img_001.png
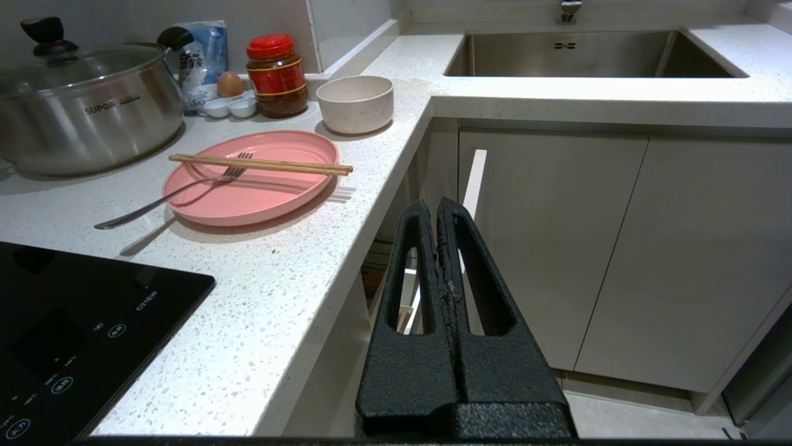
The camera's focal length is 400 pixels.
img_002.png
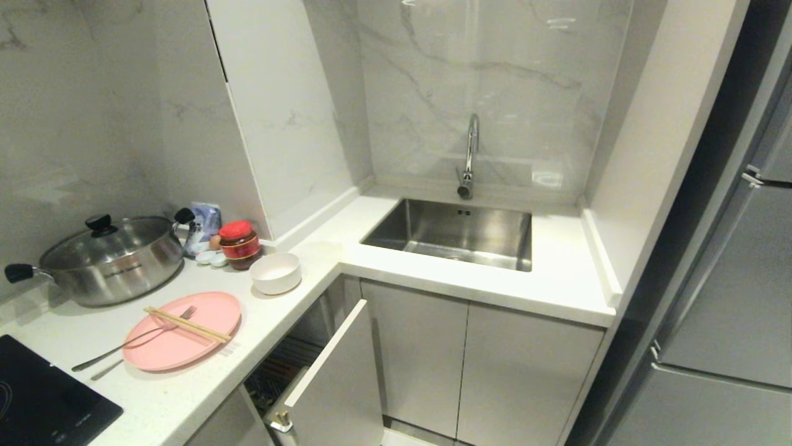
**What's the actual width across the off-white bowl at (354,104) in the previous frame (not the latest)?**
Approximately 10.7 cm.

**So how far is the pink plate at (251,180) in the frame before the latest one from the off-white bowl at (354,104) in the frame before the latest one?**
Approximately 17.7 cm.

